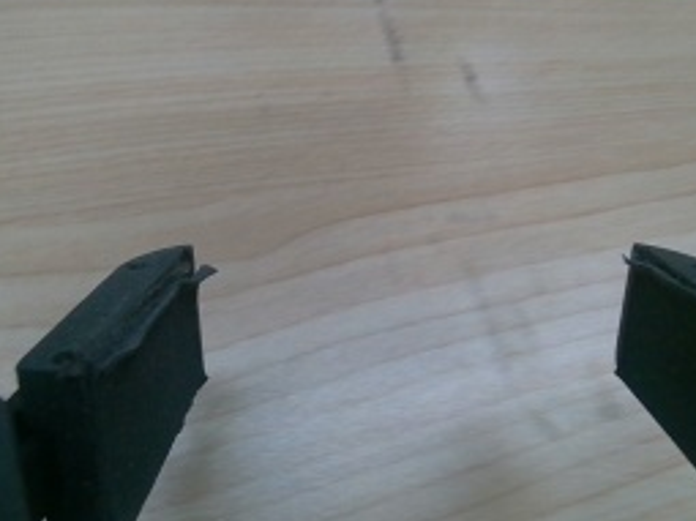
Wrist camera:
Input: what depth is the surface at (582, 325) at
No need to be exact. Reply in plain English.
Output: The image puts the surface at (582, 325) at a depth of 144 mm.
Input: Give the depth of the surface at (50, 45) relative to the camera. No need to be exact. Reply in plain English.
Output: The distance from the camera to the surface at (50, 45) is 168 mm.
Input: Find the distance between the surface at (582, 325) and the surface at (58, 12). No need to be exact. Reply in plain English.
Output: The estimated distance from the surface at (58, 12) to the surface at (582, 325) is 172 mm.
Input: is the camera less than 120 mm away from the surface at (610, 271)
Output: No
